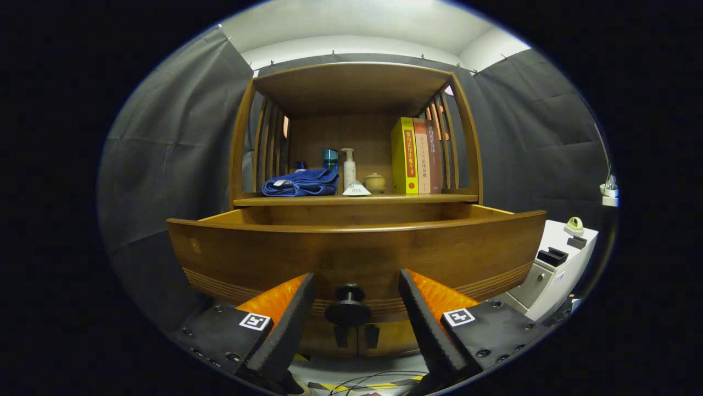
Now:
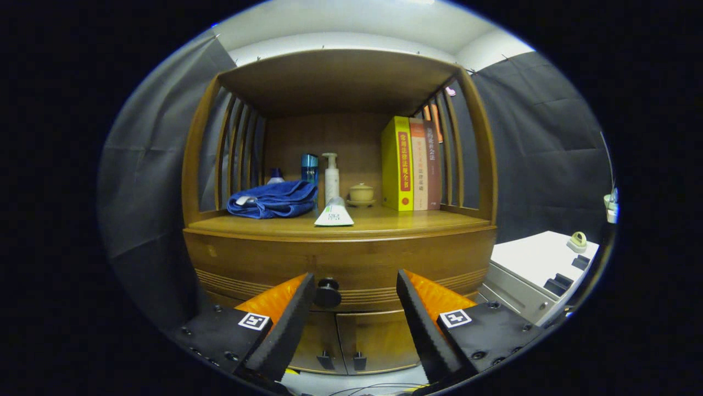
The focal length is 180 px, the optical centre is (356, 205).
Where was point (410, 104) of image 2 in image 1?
[414, 106]
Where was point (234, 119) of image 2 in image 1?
[267, 118]
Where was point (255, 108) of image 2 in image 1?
[281, 109]
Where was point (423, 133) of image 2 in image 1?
[425, 131]
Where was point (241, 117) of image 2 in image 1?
[272, 117]
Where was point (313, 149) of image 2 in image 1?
[333, 144]
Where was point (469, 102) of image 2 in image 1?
[459, 104]
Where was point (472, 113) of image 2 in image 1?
[461, 113]
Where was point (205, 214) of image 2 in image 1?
[246, 194]
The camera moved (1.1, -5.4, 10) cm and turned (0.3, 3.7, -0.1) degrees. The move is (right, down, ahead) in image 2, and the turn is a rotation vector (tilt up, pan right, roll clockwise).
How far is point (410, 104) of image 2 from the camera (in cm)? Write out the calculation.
In image 1: (414, 106)
Lens distortion: too large to triangulate
Estimated depth ≈ 49.6 cm
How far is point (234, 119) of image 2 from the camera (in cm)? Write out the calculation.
In image 1: (267, 118)
Lens distortion: too large to triangulate
Estimated depth ≈ 35.3 cm
